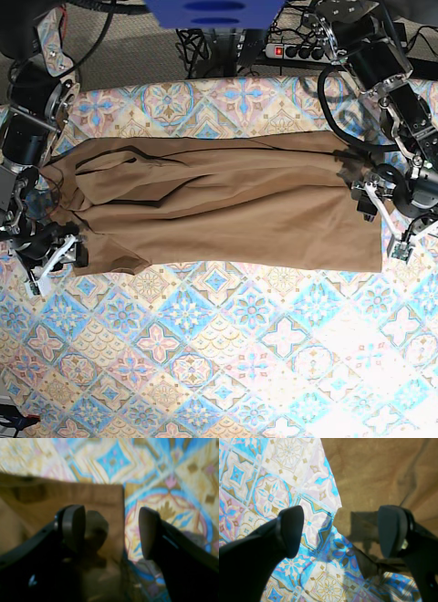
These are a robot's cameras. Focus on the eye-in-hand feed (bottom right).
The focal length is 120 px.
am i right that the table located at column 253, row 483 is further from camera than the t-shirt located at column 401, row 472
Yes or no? yes
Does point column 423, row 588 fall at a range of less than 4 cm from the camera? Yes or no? no
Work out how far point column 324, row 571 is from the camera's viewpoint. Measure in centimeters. Point column 324, row 571 sits about 23.3 cm away.
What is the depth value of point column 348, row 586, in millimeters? 221 mm, roughly.
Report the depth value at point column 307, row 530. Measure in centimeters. About 23.6 cm.
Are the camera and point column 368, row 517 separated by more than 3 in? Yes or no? yes
